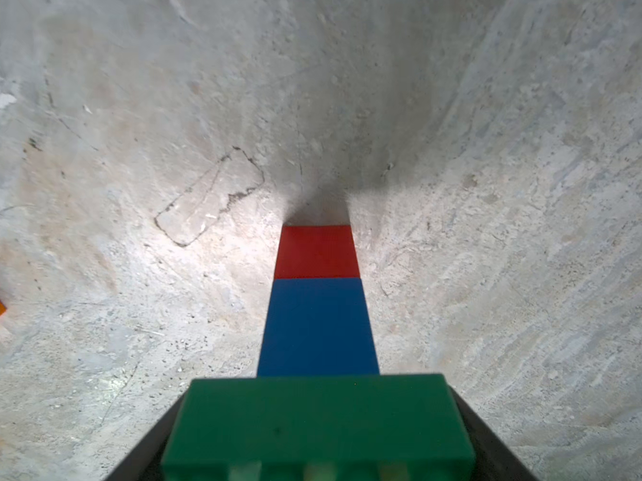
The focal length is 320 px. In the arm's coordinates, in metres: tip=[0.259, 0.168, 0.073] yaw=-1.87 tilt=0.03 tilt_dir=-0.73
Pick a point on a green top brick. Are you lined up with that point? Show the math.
Green top brick: at (317, 424)
Going straight down, the gripper lands at: (315, 266)
Offset right in the picture ≈ 0.000 m
Offset up in the picture ≈ 0.021 m (as if seen from straight overhead; perspective puts the point's pixel below the landing spot)
Picture right, in the arm's axes = (cos(yaw), sin(yaw)) = (cos(-1.87), sin(-1.87)) = (-0.295, -0.956)
Picture up, in the arm's axes = (-sin(yaw), cos(yaw)) = (0.956, -0.295)
Move = offset right × picture right + offset up × picture up = 0.000 × (-0.295, -0.956) + 0.021 × (0.956, -0.295) = (0.020, -0.006) m
Target = tip + move = (0.259, 0.168) + (0.020, -0.006) = (0.279, 0.162) m
Length of the move = √(0.020² + (-0.006)²) = 0.021 m
Lined up (within 0.02 m)? 0.021 ≥ 0.02, so no
